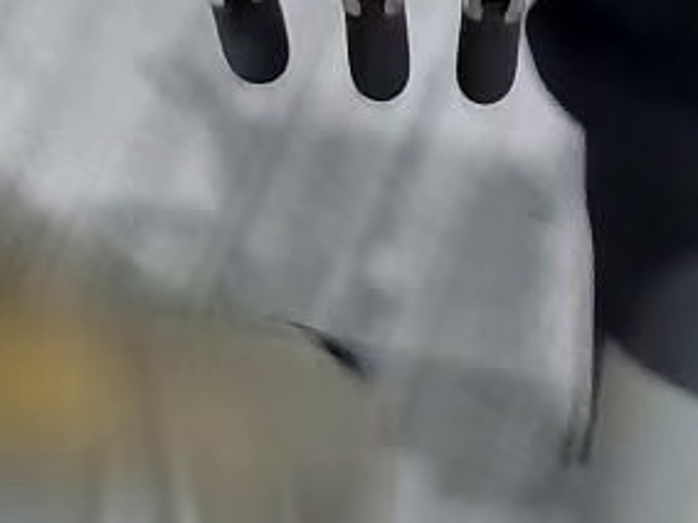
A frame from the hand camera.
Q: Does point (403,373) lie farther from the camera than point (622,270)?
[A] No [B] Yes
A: [B] Yes
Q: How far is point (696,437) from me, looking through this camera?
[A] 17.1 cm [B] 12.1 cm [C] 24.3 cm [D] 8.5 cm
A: [D] 8.5 cm
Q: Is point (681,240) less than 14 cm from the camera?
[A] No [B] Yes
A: [B] Yes
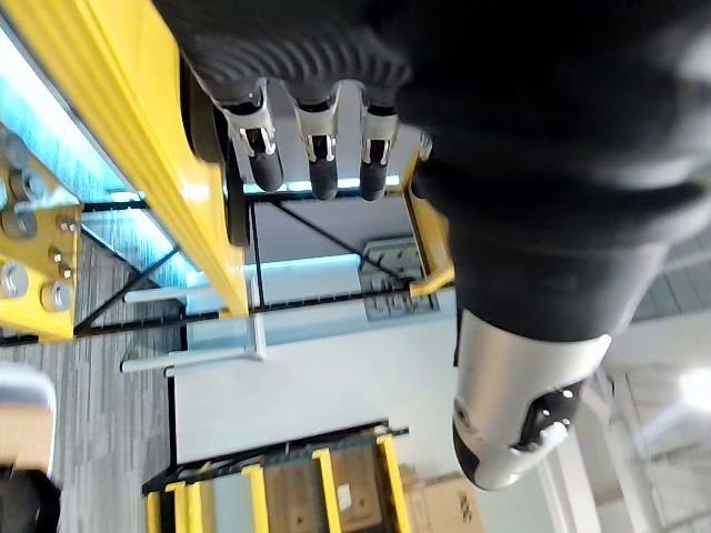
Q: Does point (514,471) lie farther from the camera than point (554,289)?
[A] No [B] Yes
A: [B] Yes
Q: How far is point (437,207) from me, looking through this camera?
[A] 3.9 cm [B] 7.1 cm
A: [B] 7.1 cm
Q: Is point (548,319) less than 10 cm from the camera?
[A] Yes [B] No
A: [A] Yes
